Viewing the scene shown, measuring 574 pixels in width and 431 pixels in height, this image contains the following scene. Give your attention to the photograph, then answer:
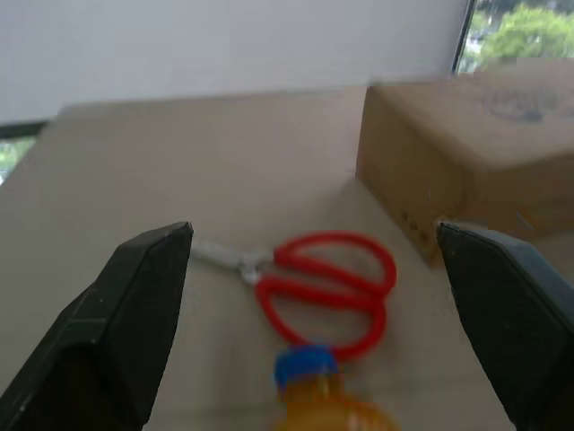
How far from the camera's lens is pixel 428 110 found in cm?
26.8

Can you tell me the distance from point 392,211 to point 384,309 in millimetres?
102

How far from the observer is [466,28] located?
68.8 cm

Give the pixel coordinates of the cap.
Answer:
(305,367)

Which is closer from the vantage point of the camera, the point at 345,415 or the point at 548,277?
the point at 548,277

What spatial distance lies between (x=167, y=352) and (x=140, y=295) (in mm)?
20

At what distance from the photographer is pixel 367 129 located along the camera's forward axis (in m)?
0.315

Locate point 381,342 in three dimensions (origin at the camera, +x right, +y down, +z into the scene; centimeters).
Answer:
(5.5, 7.4, 20.6)

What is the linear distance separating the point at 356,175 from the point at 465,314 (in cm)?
27.8

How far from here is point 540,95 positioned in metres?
0.293

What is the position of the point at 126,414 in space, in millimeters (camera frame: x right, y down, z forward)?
(-30, 36, 64)

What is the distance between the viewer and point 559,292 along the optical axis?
6.1cm

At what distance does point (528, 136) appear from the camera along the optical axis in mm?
239

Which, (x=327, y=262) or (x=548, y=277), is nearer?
(x=548, y=277)

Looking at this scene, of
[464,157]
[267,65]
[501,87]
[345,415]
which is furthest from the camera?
[267,65]

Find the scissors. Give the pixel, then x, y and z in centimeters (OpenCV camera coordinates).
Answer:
[327,292], at (2.6, 5.0, 23.2)

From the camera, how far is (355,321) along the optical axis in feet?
0.719

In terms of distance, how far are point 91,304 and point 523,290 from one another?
7.7 cm

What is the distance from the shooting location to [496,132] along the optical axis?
24.3 centimetres
